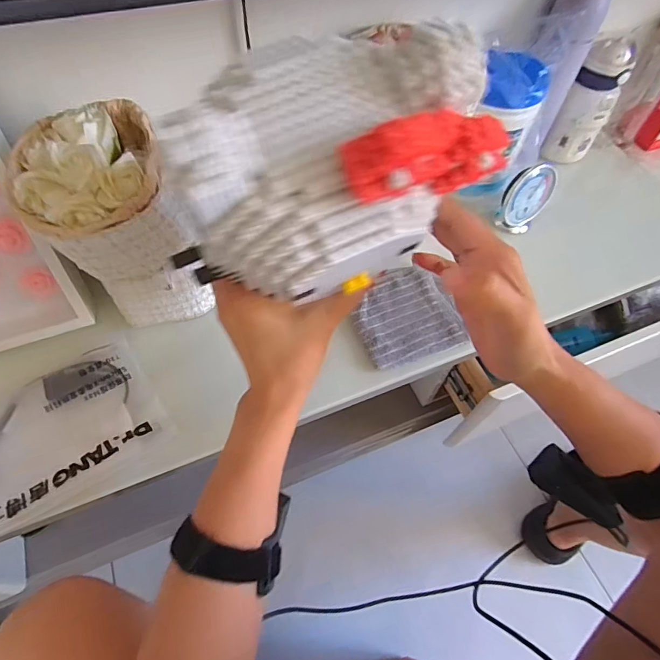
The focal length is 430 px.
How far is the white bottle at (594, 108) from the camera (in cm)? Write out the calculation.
Edges: (624, 36), (559, 165)
True size: about 22.2 cm
Apparent size = sqrt((624 - 559)^2 + (165 - 36)^2) = 144 px
Depth = focal length * true size / apparent size = 430 * 22.2 / 144 = 66.3 cm
